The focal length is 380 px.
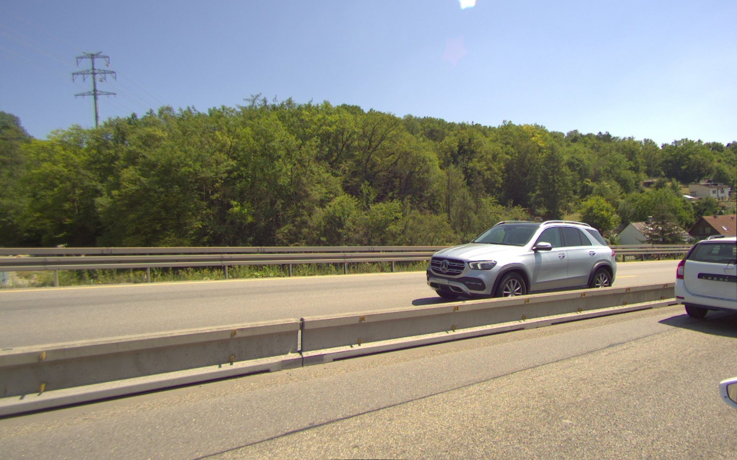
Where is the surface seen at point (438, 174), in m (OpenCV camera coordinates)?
(12.55, -10.53, 70.98)

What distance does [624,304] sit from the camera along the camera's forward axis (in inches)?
296

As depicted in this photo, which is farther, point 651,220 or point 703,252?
point 651,220

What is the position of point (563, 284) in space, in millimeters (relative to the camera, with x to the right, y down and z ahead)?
(4119, 1070, 8110)

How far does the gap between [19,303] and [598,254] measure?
38.6 ft

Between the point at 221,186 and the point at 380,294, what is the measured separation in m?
52.2

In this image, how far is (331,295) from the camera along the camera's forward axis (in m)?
8.39

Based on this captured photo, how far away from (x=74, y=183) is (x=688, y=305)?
80708mm

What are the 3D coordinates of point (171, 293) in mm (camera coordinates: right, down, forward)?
(-4337, 1263, 8206)

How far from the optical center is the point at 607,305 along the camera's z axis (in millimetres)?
7287

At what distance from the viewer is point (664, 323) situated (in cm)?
645

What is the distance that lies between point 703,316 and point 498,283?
3709 mm

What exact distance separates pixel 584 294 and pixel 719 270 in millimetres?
1932

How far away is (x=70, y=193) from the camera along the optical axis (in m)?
66.8

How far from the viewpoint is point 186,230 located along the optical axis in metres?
54.3

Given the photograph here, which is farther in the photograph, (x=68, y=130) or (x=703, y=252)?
(x=68, y=130)

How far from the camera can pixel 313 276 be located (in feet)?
36.8

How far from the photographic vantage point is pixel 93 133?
2569 inches

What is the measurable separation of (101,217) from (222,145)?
24.9 meters

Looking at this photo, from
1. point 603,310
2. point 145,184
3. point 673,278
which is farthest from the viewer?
point 145,184

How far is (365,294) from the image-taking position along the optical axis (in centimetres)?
858

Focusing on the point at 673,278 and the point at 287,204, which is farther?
the point at 287,204

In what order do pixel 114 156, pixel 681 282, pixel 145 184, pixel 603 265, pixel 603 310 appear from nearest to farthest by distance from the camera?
pixel 681 282, pixel 603 310, pixel 603 265, pixel 145 184, pixel 114 156
